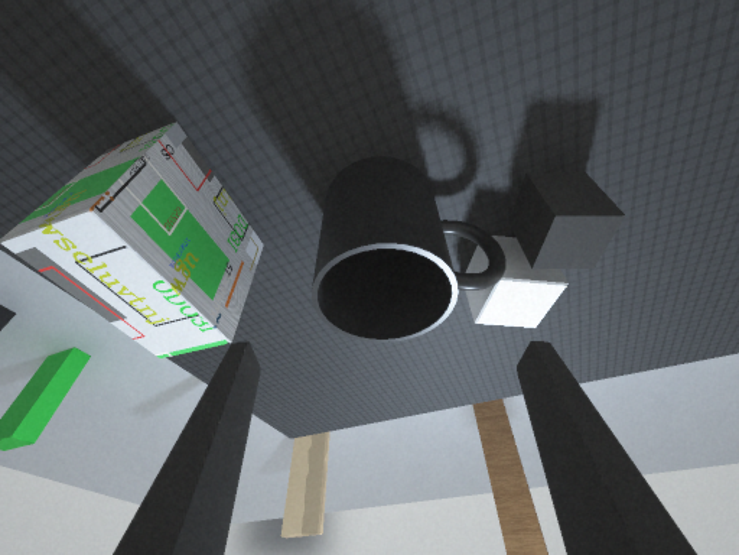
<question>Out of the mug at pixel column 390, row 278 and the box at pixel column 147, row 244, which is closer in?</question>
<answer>That would be the box.</answer>
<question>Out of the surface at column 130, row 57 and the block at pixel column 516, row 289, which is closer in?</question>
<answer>That would be the surface at column 130, row 57.</answer>
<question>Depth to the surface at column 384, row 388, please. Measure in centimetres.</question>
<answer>The surface at column 384, row 388 sits about 42.9 centimetres away.</answer>
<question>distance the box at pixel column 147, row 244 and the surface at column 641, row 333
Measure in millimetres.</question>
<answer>Roughly 431 millimetres in a straight line.</answer>
